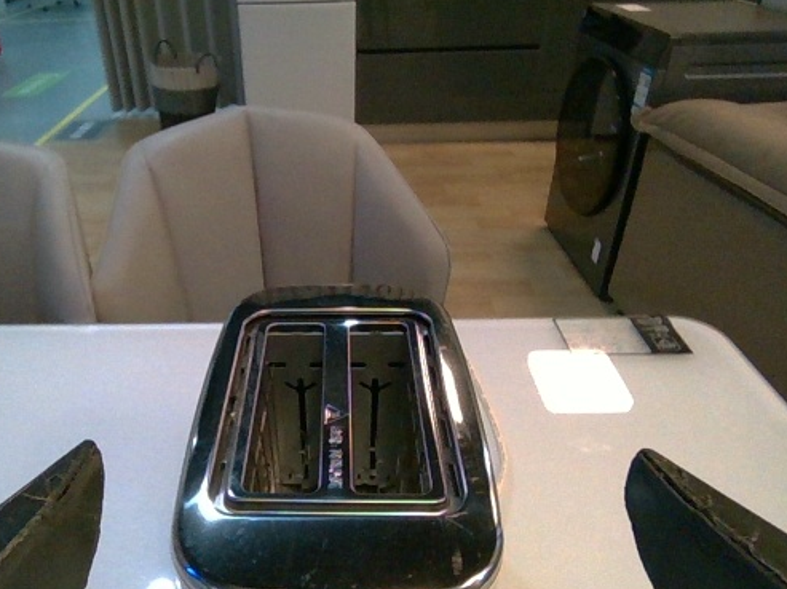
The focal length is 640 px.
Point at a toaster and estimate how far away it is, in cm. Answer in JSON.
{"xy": [337, 532], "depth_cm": 27.8}
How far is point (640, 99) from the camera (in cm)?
186.7
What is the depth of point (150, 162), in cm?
86.5
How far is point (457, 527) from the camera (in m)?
0.277
